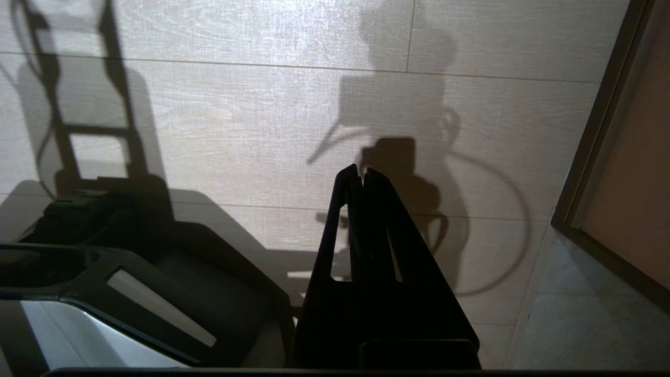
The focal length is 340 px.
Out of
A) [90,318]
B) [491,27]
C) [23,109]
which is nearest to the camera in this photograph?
[90,318]

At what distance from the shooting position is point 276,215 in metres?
0.500

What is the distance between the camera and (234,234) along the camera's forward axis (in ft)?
1.683

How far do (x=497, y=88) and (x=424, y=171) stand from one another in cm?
13.8

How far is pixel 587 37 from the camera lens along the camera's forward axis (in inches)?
15.98

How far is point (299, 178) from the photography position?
18.85 inches

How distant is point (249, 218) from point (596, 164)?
471mm

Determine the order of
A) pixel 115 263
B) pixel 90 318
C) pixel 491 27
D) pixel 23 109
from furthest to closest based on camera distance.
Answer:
1. pixel 23 109
2. pixel 491 27
3. pixel 115 263
4. pixel 90 318

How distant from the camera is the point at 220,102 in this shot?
1.448ft

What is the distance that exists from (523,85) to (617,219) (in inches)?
7.74

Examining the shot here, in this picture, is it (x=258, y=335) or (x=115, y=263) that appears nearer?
(x=115, y=263)

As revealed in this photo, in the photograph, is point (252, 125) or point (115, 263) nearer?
point (115, 263)

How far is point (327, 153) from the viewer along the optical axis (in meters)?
0.464

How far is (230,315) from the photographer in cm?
39.3

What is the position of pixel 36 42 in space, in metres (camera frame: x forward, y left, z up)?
(0.416, 0.369, 0.179)

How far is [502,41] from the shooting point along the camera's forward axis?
409 millimetres

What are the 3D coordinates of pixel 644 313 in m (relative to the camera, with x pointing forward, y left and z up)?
(0.573, -0.525, -0.214)

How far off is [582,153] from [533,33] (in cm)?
17.0

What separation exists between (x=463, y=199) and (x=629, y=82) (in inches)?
9.08

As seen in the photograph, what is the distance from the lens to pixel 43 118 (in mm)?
450

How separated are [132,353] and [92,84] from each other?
0.345 m

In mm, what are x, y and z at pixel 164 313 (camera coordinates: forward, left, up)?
(311, 159, -115)
